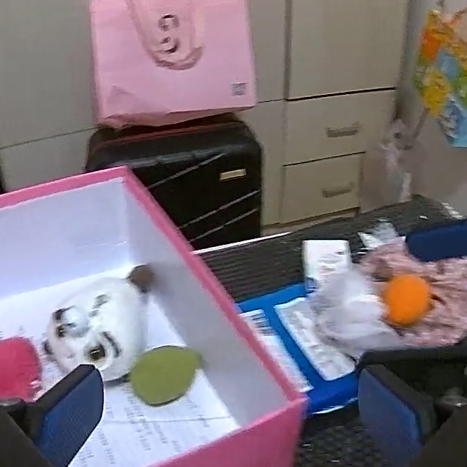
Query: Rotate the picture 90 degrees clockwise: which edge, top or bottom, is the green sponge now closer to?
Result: top
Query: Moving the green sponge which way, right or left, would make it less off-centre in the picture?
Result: right
